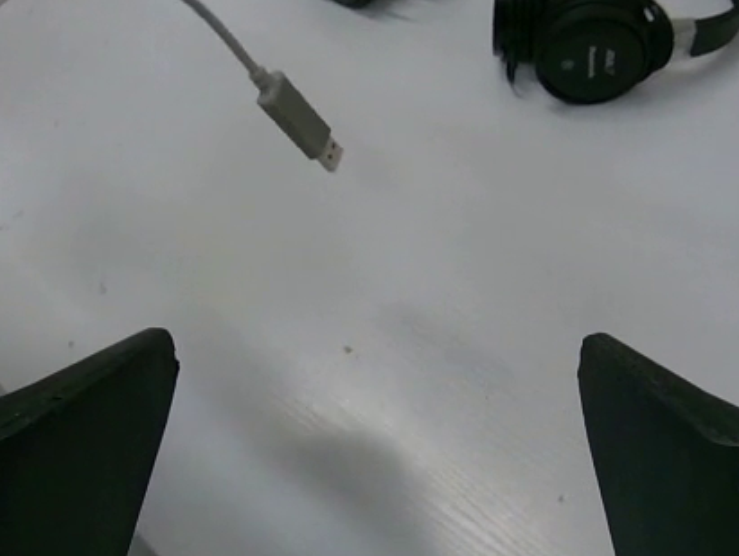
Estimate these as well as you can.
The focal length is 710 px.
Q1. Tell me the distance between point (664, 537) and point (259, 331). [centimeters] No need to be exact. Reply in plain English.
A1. The distance is about 33 cm.

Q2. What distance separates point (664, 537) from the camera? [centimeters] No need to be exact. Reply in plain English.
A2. I'd estimate 10 cm.

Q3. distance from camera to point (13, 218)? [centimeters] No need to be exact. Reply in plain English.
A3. Depth: 52 cm.

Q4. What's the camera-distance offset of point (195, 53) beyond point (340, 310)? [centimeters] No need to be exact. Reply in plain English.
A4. by 17 cm

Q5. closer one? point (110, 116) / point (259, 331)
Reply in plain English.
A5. Point (259, 331) is nearer.

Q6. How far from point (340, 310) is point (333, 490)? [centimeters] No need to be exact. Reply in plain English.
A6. Roughly 10 cm in a straight line.

